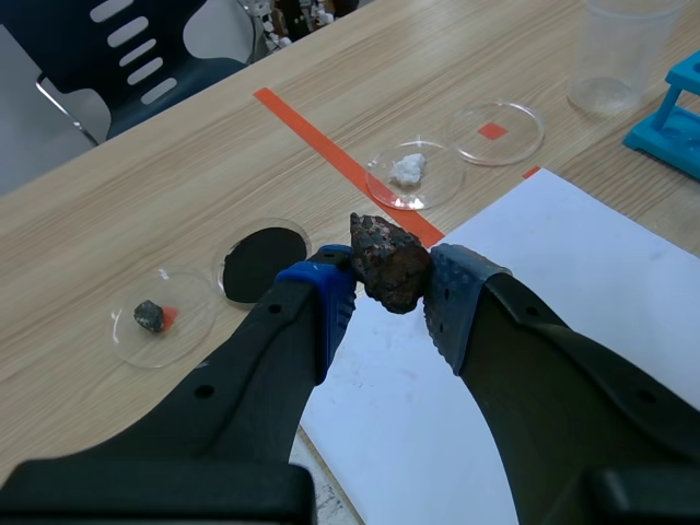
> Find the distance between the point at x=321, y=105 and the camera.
approx. 497 mm
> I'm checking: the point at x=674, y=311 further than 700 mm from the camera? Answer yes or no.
no
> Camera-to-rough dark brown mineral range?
approx. 134 mm
